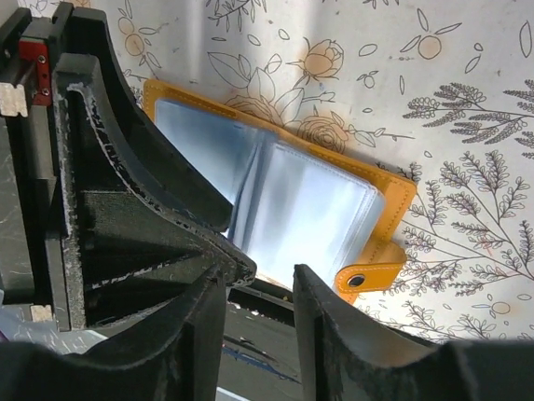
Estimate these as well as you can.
To reach the card holder near [365, 276], the hand has to go right.
The estimated depth of the card holder near [365, 276] from the camera is 21.9cm.
